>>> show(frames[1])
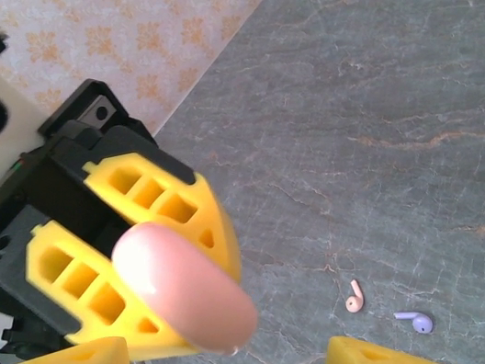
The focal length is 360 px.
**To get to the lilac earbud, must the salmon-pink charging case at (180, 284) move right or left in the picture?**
Right.

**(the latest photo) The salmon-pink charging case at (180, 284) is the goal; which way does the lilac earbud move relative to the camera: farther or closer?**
Closer.

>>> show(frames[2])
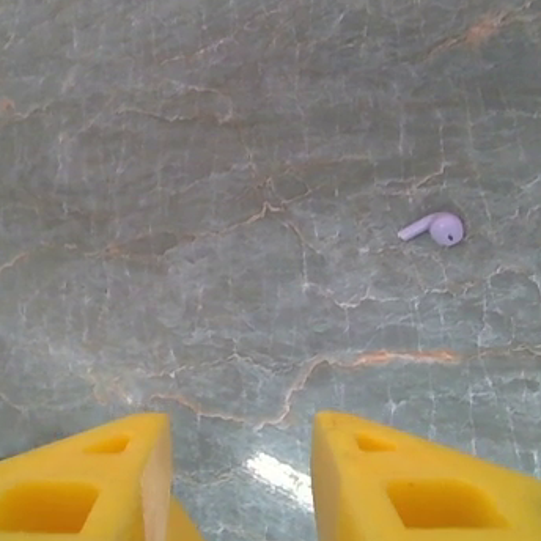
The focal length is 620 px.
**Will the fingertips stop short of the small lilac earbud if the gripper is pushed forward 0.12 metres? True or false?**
True.

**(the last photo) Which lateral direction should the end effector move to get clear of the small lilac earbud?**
Left.

